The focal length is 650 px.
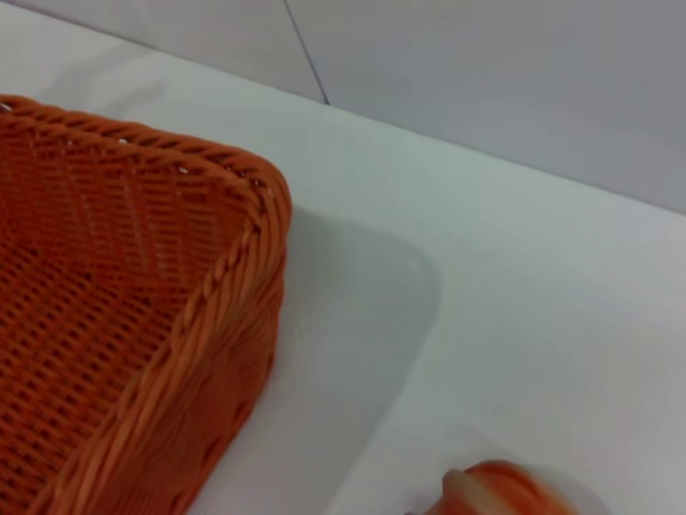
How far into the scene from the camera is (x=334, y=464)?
247 mm

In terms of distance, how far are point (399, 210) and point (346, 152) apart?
5.4 cm

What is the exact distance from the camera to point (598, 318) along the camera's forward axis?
0.829ft

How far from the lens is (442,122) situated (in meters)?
0.32

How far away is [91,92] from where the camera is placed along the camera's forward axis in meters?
0.46

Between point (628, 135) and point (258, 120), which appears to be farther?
point (258, 120)

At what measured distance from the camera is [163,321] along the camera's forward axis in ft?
0.98

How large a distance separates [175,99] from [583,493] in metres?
0.34

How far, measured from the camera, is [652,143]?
25.4cm

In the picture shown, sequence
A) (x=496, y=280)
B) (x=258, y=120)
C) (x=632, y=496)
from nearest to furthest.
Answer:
(x=632, y=496) < (x=496, y=280) < (x=258, y=120)

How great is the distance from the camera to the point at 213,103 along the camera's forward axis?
41.0 centimetres

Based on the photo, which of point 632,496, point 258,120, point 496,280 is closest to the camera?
point 632,496

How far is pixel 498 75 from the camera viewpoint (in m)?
0.28

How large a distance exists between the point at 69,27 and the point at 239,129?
0.786 ft

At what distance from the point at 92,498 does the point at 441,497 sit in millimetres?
108

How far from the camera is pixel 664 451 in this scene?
0.22 metres

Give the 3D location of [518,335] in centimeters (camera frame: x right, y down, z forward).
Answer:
(6.6, 3.0, 25.8)

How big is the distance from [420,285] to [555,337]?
0.06 metres

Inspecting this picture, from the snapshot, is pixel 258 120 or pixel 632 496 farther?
pixel 258 120

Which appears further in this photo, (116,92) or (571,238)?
(116,92)

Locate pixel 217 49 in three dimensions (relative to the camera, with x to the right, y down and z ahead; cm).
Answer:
(-8.4, -13.2, 41.3)

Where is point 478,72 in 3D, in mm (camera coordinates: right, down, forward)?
(55, -81, 282)
